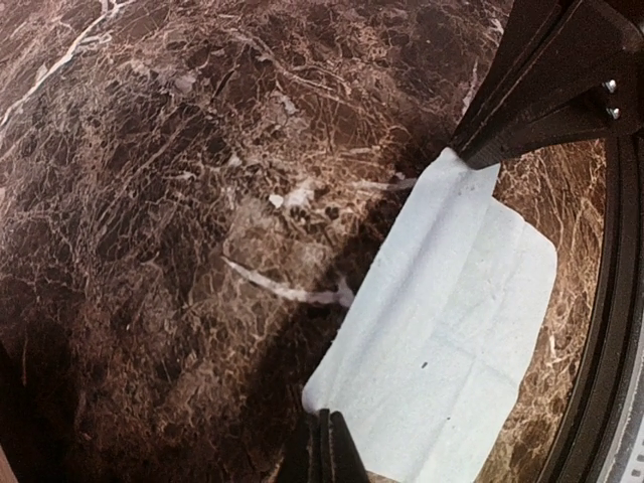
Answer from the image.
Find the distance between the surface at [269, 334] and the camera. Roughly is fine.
Approximately 12 cm.
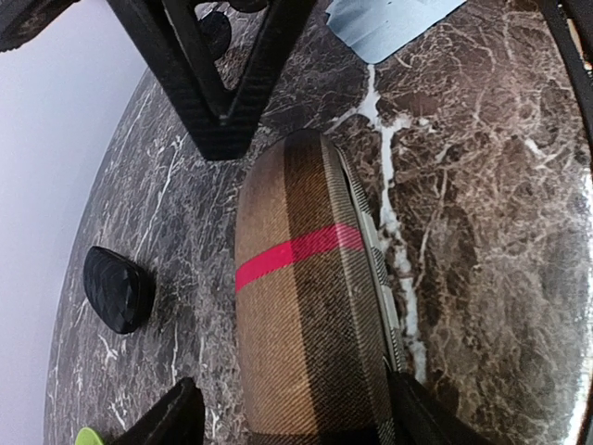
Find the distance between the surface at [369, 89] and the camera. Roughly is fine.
Approximately 17 cm.
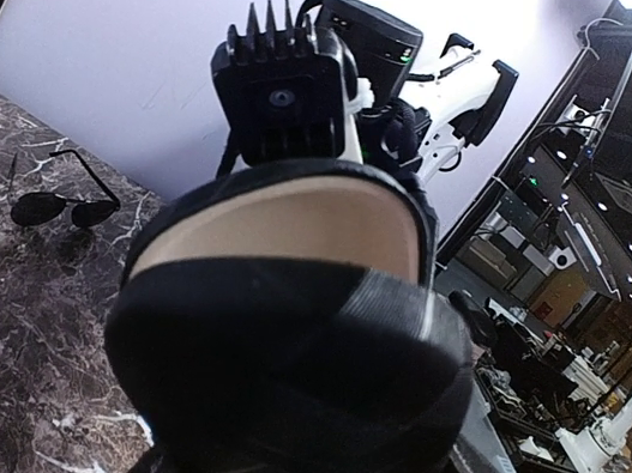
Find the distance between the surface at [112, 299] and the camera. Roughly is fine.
Approximately 38 cm.
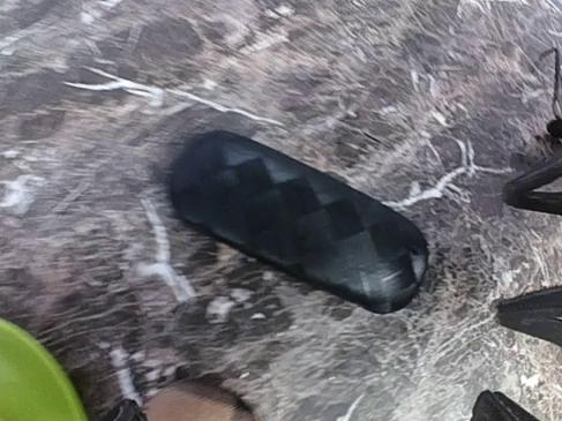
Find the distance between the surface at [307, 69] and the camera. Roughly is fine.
Approximately 30 cm.
